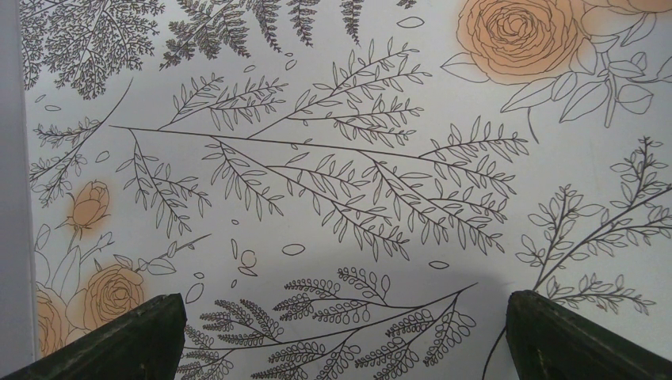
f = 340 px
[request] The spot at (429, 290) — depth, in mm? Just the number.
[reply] 104
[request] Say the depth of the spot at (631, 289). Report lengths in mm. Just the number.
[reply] 93
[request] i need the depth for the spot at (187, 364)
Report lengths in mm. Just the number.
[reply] 116
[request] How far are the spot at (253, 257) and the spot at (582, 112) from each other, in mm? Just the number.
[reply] 115
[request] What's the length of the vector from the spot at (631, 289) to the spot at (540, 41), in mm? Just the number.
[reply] 79
